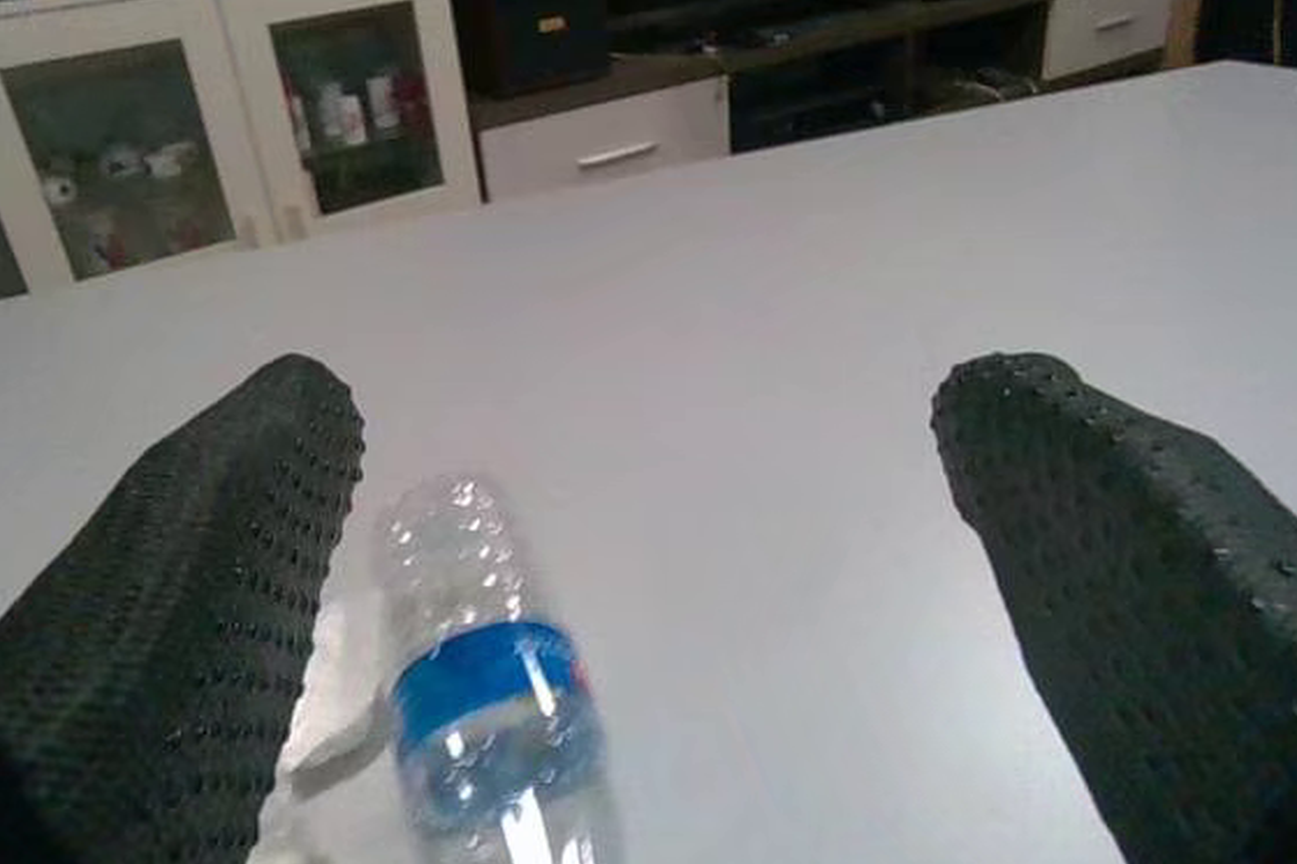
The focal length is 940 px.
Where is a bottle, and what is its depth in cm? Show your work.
Location: (501, 744)
Endpoints: (391, 701), (581, 672)
Span in pixels = sqrt((581 - 391)^2 + (701 - 672)^2) = 192 px
True span ≈ 4.6 cm
Distance from the camera = focal length * true span / span in pixels = 940 * 4.6 / 192 = 22.5 cm
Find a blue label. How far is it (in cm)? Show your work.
Location: (494, 663)
Endpoints: (396, 703), (576, 652)
Span in pixels = sqrt((576 - 396)^2 + (703 - 652)^2) = 187 px
True span ≈ 4.4 cm
Distance from the camera = focal length * true span / span in pixels = 940 * 4.4 / 187 = 22.1 cm
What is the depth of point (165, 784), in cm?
6.1
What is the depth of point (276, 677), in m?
0.08
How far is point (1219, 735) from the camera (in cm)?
6.2
